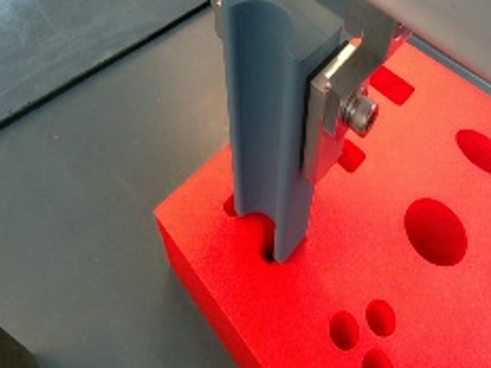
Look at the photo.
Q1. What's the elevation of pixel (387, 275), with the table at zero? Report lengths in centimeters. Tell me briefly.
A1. Measured up from the table, pixel (387, 275) is at 5.0 centimetres.

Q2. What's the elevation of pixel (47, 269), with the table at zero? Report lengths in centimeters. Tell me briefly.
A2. Relative to the table, the height of pixel (47, 269) is 0.0 centimetres.

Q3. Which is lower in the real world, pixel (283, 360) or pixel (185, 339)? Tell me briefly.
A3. Of pixel (283, 360) and pixel (185, 339), pixel (185, 339) is lower.

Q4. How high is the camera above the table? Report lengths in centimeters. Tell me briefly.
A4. The camera is 21.0 centimetres above the table.

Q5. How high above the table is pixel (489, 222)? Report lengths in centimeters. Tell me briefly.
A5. Relative to the table, the height of pixel (489, 222) is 4.9 centimetres.

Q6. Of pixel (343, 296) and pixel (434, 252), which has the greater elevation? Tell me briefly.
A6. Of pixel (343, 296) and pixel (434, 252), pixel (343, 296) is higher.

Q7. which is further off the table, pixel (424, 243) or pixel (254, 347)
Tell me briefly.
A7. Of pixel (424, 243) and pixel (254, 347), pixel (254, 347) is higher.

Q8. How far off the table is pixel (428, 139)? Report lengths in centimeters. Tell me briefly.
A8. Pixel (428, 139) is 4.9 centimetres above the table.

